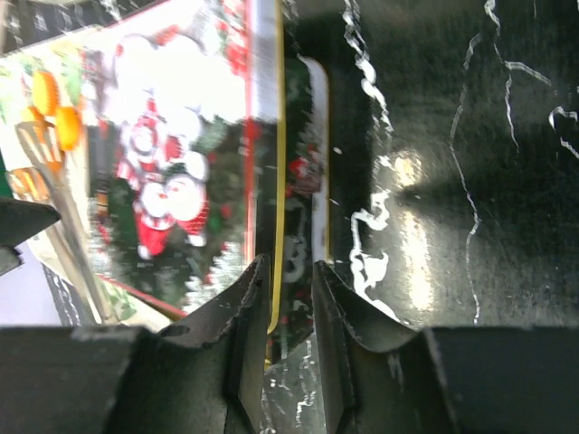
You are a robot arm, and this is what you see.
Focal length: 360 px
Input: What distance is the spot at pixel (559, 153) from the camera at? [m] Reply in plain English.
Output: Roughly 0.132 meters from the viewpoint.
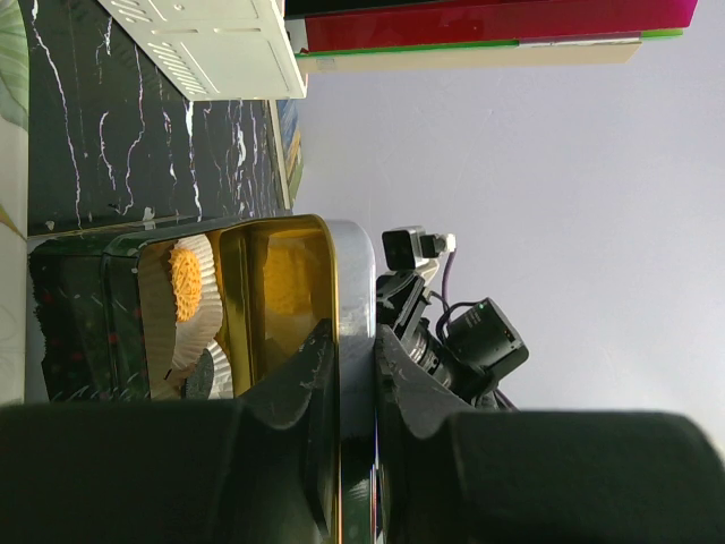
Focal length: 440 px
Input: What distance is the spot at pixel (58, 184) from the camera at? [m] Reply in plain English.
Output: Roughly 0.195 meters from the viewpoint.
